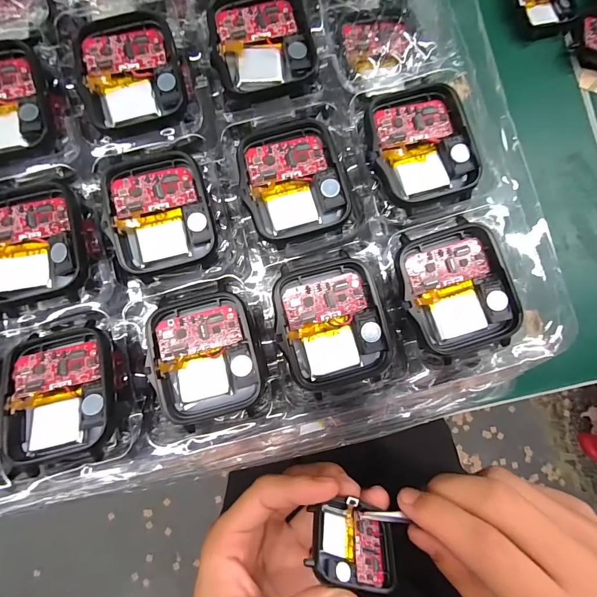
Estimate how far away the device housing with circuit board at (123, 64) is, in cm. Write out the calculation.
Endpoints: (115, 16), (141, 126)
Actual span ≈ 4.4 cm
Span in the image = √((141 - 115)² + (126 - 16)²) = 113 px
Focal length ≈ 340 px
Depth = focal length · actual span / span in the image = 340 · 4.4 / 113 = 13.2 cm
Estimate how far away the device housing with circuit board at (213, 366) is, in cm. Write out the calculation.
Endpoints: (183, 300), (219, 416)
Actual span ≈ 4.4 cm
Span in the image = √((219 - 183)² + (416 - 300)²) = 121 px
Depth = focal length · actual span / span in the image = 340 · 4.4 / 121 = 12.4 cm
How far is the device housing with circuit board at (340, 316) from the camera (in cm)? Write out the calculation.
Endpoints: (310, 264), (350, 383)
Actual span ≈ 4.6 cm
Span in the image = √((350 - 310)² + (383 - 264)²) = 126 px
Depth = focal length · actual span / span in the image = 340 · 4.6 / 126 = 12.4 cm
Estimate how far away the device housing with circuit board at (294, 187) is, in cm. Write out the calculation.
Endpoints: (274, 128), (309, 235)
Actual span ≈ 4.3 cm
Span in the image = √((309 - 274)² + (235 - 128)²) = 113 px
Depth = focal length · actual span / span in the image = 340 · 4.3 / 113 = 12.9 cm
